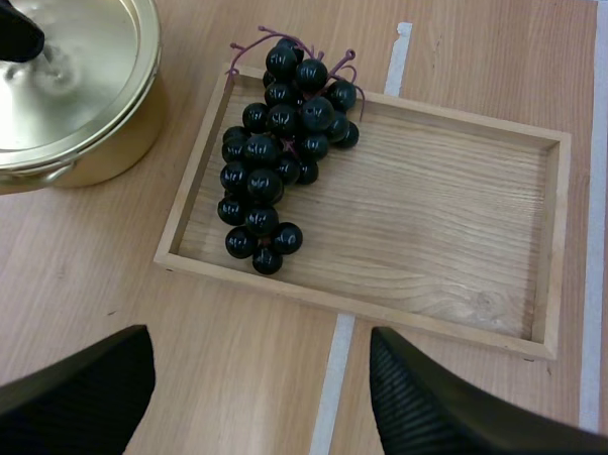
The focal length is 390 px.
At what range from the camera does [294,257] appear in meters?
0.272

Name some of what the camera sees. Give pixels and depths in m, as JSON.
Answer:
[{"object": "grapes", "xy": [278, 153], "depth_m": 0.243}, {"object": "pot", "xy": [82, 142], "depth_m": 0.227}, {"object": "tray", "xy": [435, 243], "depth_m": 0.273}]

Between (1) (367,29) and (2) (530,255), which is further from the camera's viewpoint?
(1) (367,29)

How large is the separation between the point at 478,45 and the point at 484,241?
172 millimetres

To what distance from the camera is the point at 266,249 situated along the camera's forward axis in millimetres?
250

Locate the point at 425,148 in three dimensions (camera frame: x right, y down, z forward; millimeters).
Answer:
(91, -59, 293)

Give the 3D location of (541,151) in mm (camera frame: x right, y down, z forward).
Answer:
(177, -56, 290)

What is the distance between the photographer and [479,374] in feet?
0.838

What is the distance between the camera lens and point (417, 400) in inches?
3.10

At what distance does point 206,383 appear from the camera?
10.12 inches

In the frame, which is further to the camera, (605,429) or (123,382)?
(605,429)

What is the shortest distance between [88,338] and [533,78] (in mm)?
394

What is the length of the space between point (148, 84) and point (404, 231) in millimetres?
193

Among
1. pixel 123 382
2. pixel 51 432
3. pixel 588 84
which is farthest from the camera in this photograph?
pixel 588 84

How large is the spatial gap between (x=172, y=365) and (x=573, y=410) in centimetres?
26.5

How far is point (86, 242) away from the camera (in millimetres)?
287

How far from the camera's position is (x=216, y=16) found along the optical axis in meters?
0.342

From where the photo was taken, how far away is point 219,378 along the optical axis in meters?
0.258
